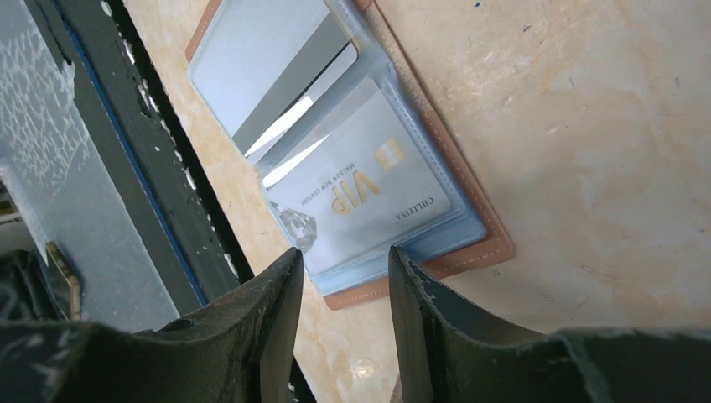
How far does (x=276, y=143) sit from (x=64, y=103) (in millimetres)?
282

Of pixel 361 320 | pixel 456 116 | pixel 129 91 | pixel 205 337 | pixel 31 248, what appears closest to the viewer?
pixel 205 337

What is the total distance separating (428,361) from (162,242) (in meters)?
0.274

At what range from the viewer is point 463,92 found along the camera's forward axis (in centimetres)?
12.0

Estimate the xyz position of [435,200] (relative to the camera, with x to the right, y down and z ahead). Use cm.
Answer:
(2.8, -0.1, 12.8)

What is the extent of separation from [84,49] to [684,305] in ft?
1.235

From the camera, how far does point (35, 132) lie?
1.324 feet

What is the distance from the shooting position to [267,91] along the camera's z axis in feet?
0.511

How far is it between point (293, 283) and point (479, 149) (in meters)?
0.076

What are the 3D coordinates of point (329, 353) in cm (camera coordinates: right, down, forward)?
(-1.6, 8.9, 21.4)

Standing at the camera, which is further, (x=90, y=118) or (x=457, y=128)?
(x=90, y=118)

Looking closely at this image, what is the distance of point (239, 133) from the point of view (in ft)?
0.578

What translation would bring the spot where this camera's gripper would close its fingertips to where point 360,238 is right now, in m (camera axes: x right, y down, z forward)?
(0.006, -0.006, 0.005)

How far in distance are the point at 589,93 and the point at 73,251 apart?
0.583m

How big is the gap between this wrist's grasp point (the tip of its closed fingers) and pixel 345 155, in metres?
0.040

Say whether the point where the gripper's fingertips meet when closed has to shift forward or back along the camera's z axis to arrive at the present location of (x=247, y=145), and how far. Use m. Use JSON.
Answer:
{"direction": "forward", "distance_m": 0.027}

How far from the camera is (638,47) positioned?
0.090 metres

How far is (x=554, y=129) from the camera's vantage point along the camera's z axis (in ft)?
0.351

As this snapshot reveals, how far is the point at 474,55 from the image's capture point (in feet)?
0.373

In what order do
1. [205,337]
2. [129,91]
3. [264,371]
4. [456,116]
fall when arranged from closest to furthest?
[205,337] → [264,371] → [456,116] → [129,91]

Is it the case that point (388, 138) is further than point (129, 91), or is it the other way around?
point (129, 91)

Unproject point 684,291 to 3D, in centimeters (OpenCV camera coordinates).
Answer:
(9.3, 2.5, 10.1)

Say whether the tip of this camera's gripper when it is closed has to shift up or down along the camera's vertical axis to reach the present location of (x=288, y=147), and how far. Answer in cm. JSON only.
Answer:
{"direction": "up", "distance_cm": 4.6}

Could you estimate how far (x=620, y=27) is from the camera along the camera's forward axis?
3.58 inches

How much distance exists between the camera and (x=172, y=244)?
283 millimetres

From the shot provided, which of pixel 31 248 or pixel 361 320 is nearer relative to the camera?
pixel 361 320

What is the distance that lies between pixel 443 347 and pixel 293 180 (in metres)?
0.117
